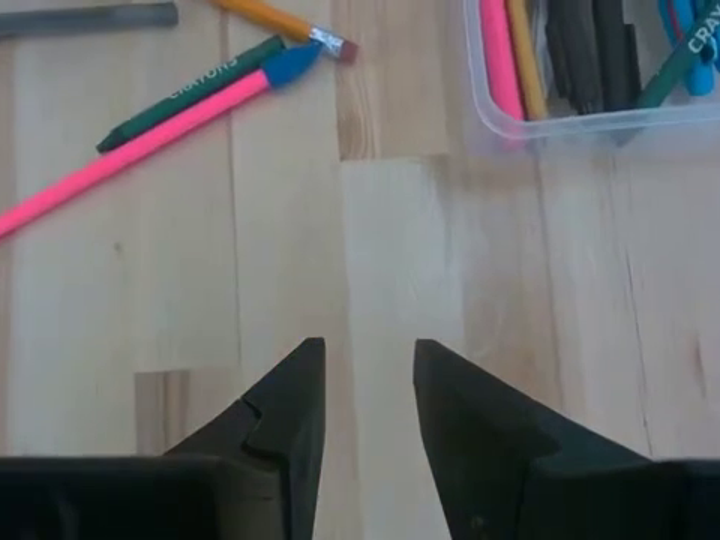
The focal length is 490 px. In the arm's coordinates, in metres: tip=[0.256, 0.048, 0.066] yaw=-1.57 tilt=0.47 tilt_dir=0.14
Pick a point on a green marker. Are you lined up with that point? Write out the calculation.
Green marker: pixel (243, 65)
Where the gripper would land: (365, 343)
Error right in the picture ≈ -0.049 m
Error up in the picture ≈ 0.112 m
Picture right, in the arm's axes = (cos(yaw), sin(yaw)) = (cos(-1.57), sin(-1.57)) = (0.001, -1.000)
Picture up, in the arm's axes = (-sin(yaw), cos(yaw)) = (1.000, 0.001)
Move = error right × picture right + error up × picture up = -0.049 × (0.001, -1.000) + 0.112 × (1.000, 0.001) = (0.112, 0.049) m
Target = tip + move = (0.256, 0.048) + (0.112, 0.049) = (0.368, 0.097) m
Distance to move = √(0.112² + 0.049²) = 0.122 m
Lined up (within 0.02 m)? 0.122 ≥ 0.02, so no
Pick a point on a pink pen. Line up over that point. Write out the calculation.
Pink pen: pixel (294, 60)
Where the gripper would land: (365, 343)
Error right in the picture ≈ -0.028 m
Error up in the picture ≈ 0.113 m
Picture right, in the arm's axes = (cos(yaw), sin(yaw)) = (cos(-1.57), sin(-1.57)) = (0.001, -1.000)
Picture up, in the arm's axes = (-sin(yaw), cos(yaw)) = (1.000, 0.001)
Move = error right × picture right + error up × picture up = -0.028 × (0.001, -1.000) + 0.113 × (1.000, 0.001) = (0.113, 0.028) m
Target = tip + move = (0.256, 0.048) + (0.113, 0.028) = (0.369, 0.076) m
Distance to move = √(0.113² + 0.028²) = 0.116 m
Lined up before the move (within 0.02 m)? 0.116 ≥ 0.02, so no
